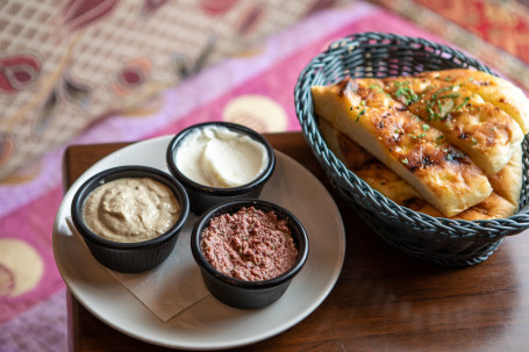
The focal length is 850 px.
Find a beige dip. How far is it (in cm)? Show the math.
Position in the image: (130, 209)
Edge pixels: (83, 213), (179, 207)
Size in pixels = √((179 - 83)² + (213 - 207)²) = 96 px
Real size ≈ 6.1 cm
Depth = focal length · real size / size in pixels = 850 · 6.1 / 96 = 54.0 cm
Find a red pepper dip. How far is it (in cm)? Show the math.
Position in the image: (249, 245)
Edge pixels: (202, 239), (297, 250)
Size in pixels = √((297 - 202)² + (250 - 239)²) = 96 px
Real size ≈ 5.9 cm
Depth = focal length · real size / size in pixels = 850 · 5.9 / 96 = 52.2 cm
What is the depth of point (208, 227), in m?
0.537
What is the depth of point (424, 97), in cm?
59.0
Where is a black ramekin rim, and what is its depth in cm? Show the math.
Position in the image: (133, 174)
Edge pixels: (71, 210), (187, 199)
Size in pixels = √((187 - 71)² + (210 - 199)²) = 117 px
Real size ≈ 7.6 cm
Depth = focal length · real size / size in pixels = 850 · 7.6 / 117 = 55.2 cm
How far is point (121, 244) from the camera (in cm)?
51.6
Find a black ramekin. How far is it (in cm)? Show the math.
Position in the image: (129, 250)
Edge pixels: (122, 166), (136, 272)
Size in pixels = √((136 - 122)² + (272 - 166)²) = 107 px
Real size ≈ 6.6 cm
Depth = focal length · real size / size in pixels = 850 · 6.6 / 107 = 52.4 cm
